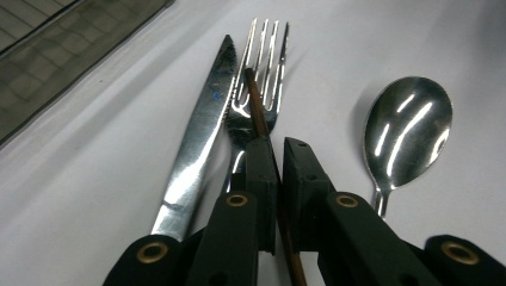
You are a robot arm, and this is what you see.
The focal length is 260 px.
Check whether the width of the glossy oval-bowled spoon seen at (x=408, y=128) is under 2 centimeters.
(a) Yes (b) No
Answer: b
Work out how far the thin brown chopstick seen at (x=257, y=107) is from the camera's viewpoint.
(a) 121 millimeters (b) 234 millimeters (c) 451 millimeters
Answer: a
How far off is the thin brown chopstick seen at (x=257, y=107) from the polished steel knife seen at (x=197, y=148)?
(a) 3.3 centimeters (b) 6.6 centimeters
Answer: a
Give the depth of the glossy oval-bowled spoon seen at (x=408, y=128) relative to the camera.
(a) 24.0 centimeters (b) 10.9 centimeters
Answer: b
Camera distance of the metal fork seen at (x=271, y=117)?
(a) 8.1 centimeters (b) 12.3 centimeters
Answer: b
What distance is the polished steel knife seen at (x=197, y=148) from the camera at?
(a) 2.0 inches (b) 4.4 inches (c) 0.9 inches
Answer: b
